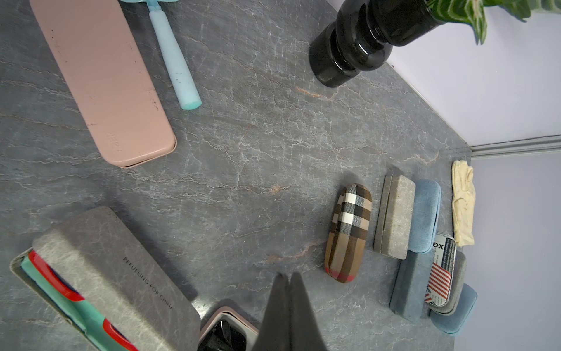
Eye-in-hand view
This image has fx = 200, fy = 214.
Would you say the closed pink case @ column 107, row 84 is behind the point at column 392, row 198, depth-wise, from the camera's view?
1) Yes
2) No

2)

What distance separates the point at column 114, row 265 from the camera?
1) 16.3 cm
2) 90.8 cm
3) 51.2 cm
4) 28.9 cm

1)

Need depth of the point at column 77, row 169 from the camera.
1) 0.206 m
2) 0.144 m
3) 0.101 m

1)

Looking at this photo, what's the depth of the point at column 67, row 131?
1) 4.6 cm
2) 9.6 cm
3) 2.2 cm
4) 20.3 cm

4)

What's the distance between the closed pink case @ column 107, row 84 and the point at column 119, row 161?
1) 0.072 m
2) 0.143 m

1)

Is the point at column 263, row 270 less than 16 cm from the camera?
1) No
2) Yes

1)

